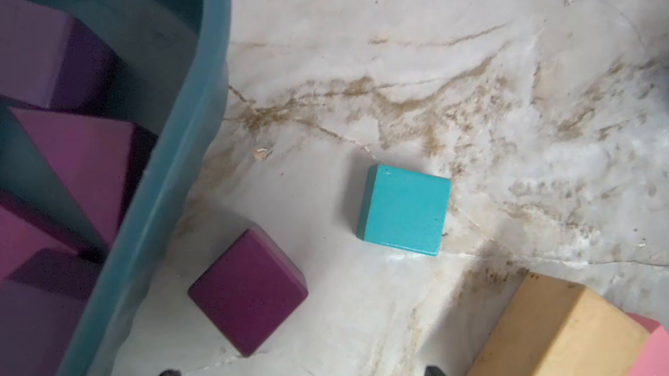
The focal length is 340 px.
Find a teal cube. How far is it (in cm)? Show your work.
Location: (403, 211)
Opposite edges: (362, 200), (445, 218)
Size in pixels = √((445 − 362)² + (218 − 200)²) = 85 px
Physical size ≈ 3.2 cm
Depth = focal length × physical size / size in pixels = 340 × 3.2 / 85 = 12.8 cm
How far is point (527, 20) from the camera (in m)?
0.15
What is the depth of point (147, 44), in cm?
13.7
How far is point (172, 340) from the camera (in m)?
0.13
